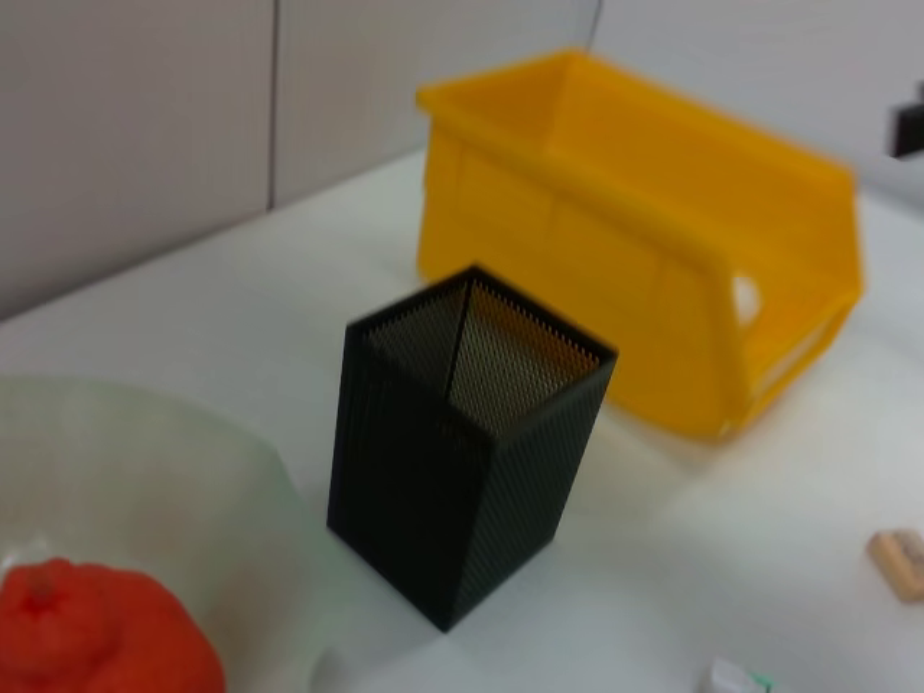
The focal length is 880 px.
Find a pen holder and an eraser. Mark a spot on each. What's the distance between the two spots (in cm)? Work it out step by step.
Pen holder: at (462, 441), depth ≈ 28.6 cm
Eraser: at (904, 562), depth ≈ 39.1 cm
Difference in the image plane ≈ 20.6 cm
Depth difference = 39.1 − 28.6 = 10.5 cm
Distance = √(difference in the image plane² + depth difference²) = √(20.6² + 10.5²) = 23.1 cm
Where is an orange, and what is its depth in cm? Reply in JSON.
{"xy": [100, 637], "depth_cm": 24.5}
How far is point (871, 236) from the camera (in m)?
0.670
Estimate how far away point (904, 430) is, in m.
0.486
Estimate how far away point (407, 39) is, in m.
0.588
